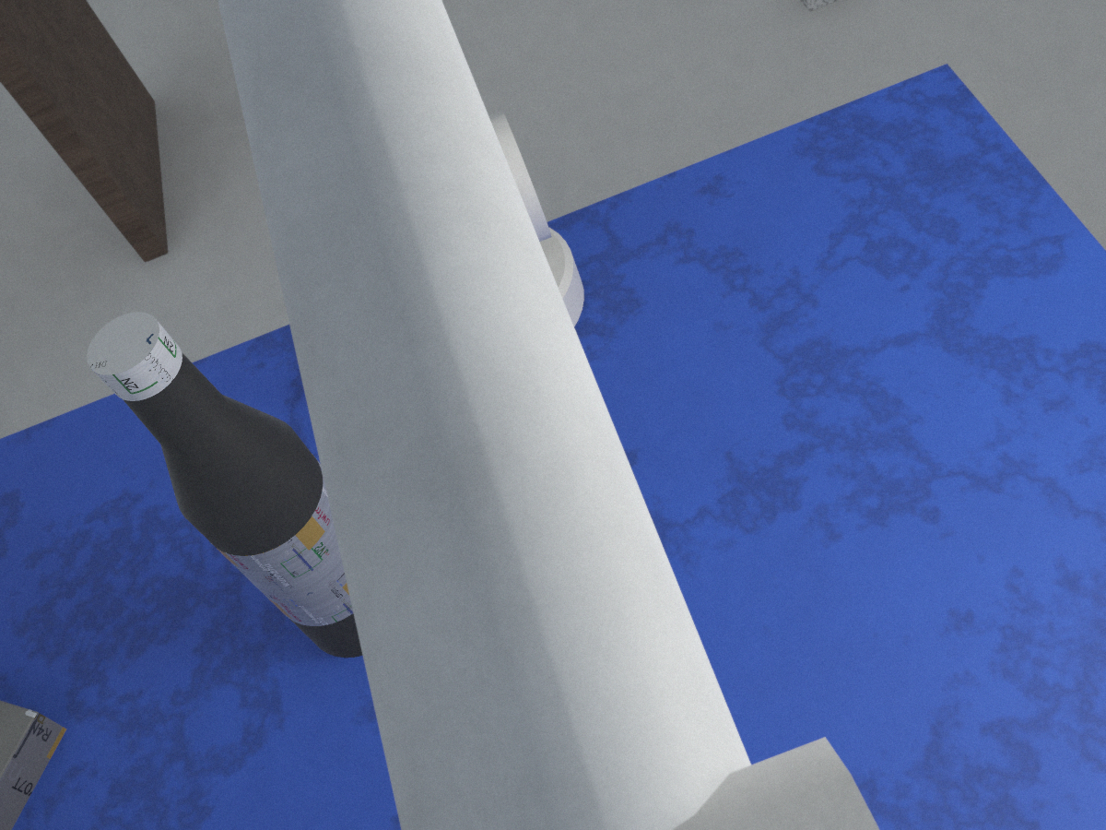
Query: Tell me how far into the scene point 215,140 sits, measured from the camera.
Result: About 204 centimeters.
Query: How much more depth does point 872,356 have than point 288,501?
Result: About 13 centimeters.
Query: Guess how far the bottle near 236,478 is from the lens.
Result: About 48 centimeters.
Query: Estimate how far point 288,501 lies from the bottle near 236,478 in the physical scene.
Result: About 3 centimeters.
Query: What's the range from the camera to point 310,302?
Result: About 22 centimeters.
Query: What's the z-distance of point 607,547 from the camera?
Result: About 18 centimeters.
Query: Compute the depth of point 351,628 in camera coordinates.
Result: About 58 centimeters.
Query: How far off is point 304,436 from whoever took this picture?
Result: About 69 centimeters.
